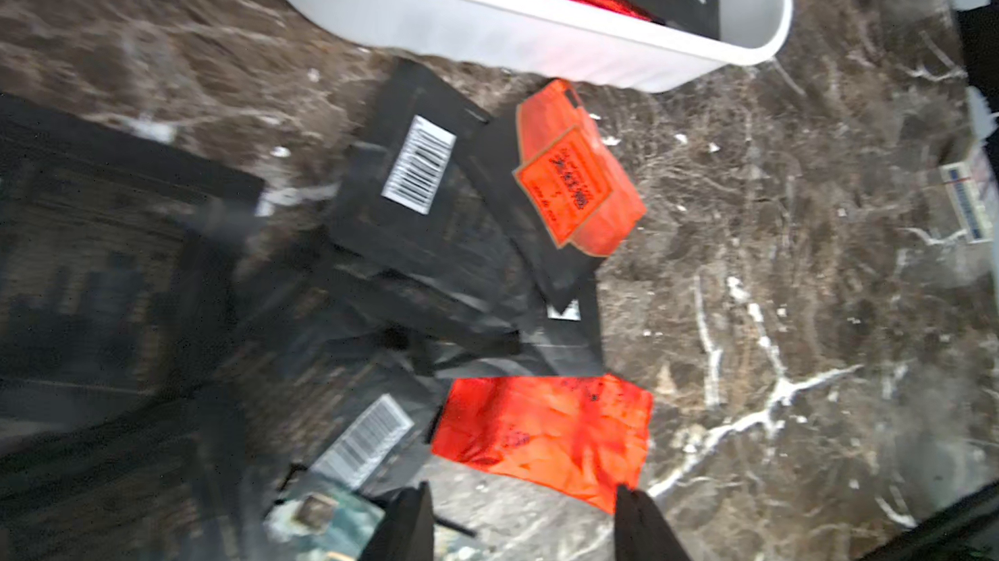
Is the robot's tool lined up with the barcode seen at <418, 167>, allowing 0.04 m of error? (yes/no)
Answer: No.
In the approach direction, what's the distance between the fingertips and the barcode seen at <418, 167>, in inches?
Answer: 4 in.
